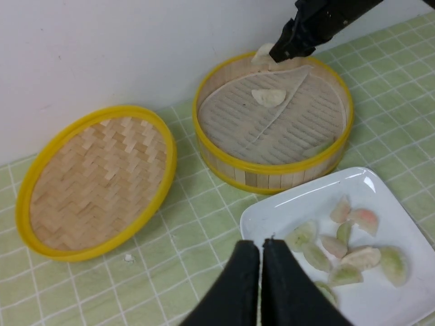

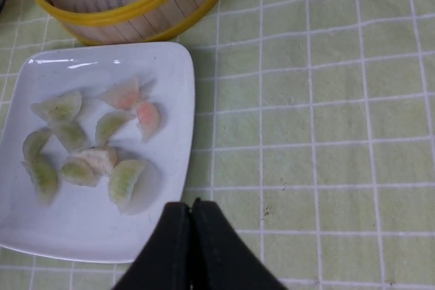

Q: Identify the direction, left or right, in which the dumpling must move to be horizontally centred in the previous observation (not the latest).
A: left
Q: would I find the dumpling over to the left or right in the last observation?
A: left
